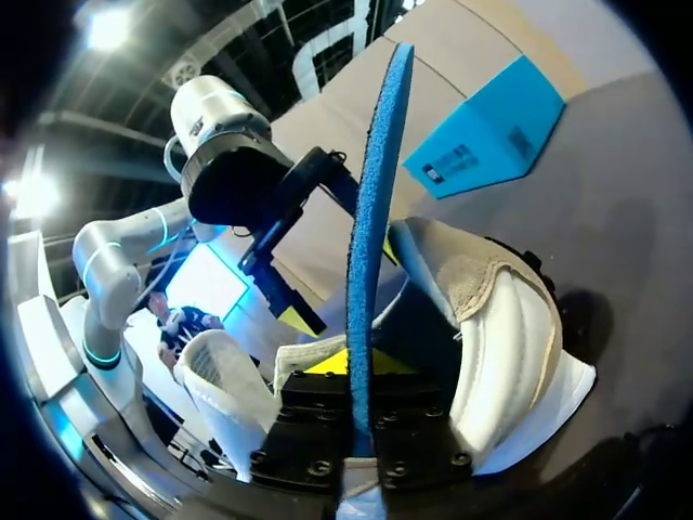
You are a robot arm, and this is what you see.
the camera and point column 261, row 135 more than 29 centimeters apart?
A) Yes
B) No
B
